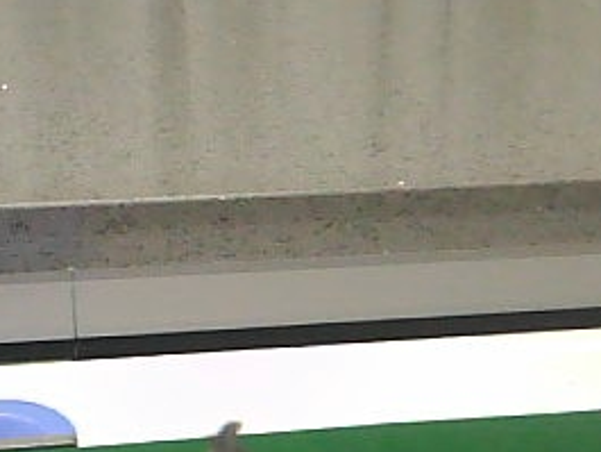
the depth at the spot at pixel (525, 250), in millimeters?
It's 604 mm away.

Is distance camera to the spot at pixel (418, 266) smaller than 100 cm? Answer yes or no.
yes

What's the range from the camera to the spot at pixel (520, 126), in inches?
Somewhere near 26.1 in.

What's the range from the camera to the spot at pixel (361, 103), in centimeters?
Estimated at 68.5 cm.

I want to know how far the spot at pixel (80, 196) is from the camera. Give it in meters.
0.556 m or so.

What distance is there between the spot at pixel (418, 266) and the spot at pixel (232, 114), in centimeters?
Looks like 14.7 cm.

